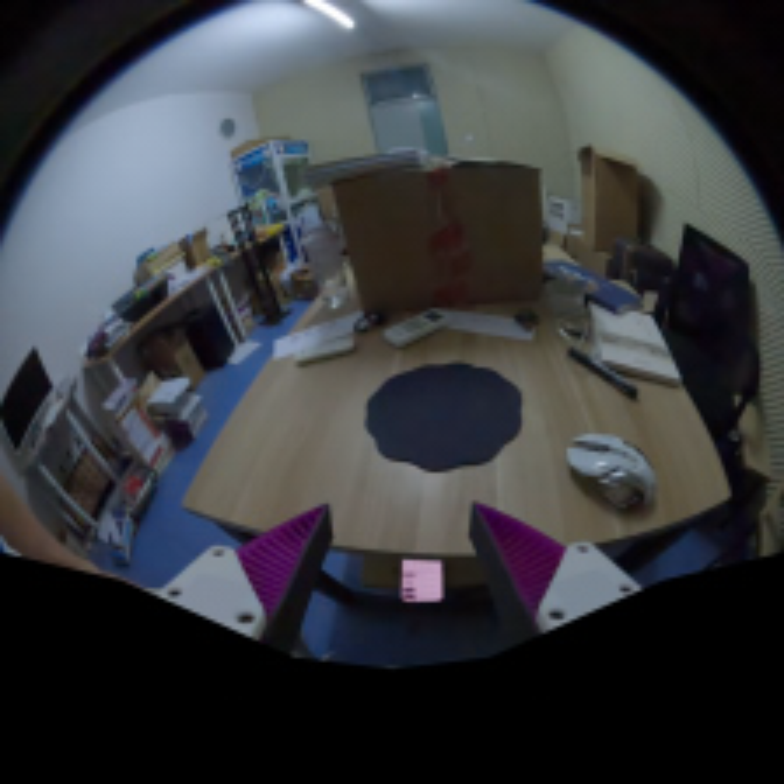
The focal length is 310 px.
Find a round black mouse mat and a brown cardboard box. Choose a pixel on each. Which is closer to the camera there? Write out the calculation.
Round black mouse mat: at (442, 414), depth ≈ 40.9 cm
Brown cardboard box: at (435, 239), depth ≈ 55.1 cm
Depths: 40.9 < 55.1
Answer: round black mouse mat
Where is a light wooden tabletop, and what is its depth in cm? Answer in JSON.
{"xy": [299, 439], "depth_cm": 42.1}
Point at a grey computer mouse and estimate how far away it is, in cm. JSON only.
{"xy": [610, 463], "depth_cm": 25.6}
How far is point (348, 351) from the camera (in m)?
0.57
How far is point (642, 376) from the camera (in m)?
0.38
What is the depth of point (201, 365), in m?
2.13
